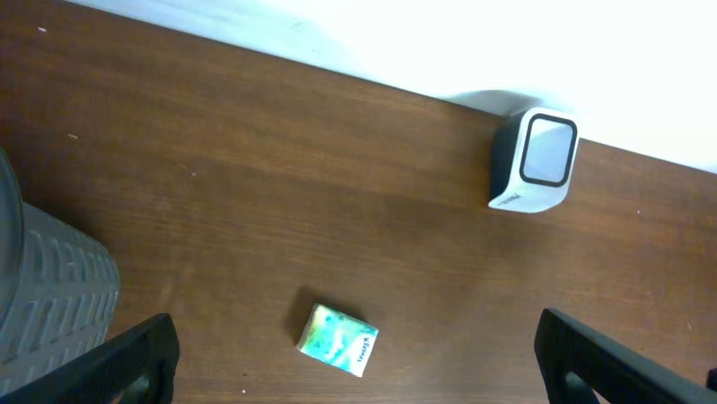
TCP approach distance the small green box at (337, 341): 212 mm
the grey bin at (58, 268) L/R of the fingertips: left
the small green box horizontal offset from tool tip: left: 23 mm
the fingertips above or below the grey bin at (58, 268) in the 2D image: below
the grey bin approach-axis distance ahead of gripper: 110 mm
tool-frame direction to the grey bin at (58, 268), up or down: down
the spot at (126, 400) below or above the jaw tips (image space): below
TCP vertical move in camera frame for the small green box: down
